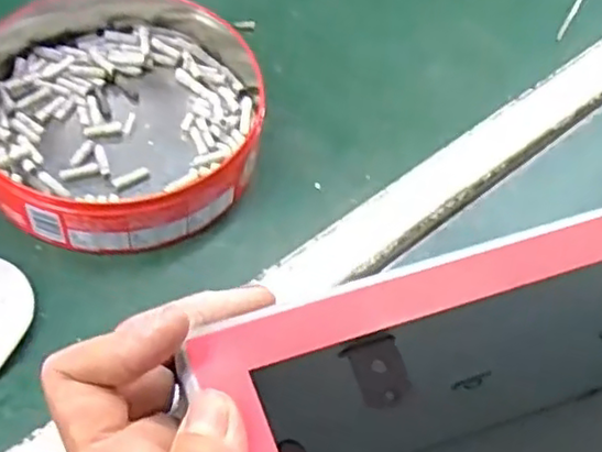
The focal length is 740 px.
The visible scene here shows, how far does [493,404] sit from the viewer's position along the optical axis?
0.538m

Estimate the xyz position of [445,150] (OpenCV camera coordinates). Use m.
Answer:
(0.124, -0.065, 0.669)

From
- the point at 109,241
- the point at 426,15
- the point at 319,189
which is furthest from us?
the point at 426,15

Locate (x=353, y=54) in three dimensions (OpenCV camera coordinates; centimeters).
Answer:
(4.8, -16.2, 72.6)

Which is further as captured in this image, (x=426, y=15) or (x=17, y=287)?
(x=426, y=15)

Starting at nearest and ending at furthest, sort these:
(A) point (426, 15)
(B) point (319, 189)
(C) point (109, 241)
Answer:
(C) point (109, 241), (B) point (319, 189), (A) point (426, 15)

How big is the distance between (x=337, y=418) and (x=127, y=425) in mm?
313

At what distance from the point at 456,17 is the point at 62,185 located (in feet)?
1.409

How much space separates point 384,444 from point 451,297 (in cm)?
30.1

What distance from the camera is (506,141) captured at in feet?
2.238

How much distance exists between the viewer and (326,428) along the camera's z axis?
0.497 metres

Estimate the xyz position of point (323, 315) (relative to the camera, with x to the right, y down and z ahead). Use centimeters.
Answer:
(0.7, 2.9, 23.6)

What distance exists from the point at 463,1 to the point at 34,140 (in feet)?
1.480

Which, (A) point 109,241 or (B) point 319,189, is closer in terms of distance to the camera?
(A) point 109,241

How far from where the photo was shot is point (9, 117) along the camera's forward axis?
0.637 meters

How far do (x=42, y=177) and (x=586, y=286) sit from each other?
0.430m

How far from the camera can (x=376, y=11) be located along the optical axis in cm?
76.1

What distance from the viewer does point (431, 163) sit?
0.658 meters

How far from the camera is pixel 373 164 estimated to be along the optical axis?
2.203ft

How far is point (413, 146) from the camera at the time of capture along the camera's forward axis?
0.691 meters

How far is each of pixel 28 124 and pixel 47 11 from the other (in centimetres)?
13.4

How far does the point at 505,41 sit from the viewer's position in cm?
77.6
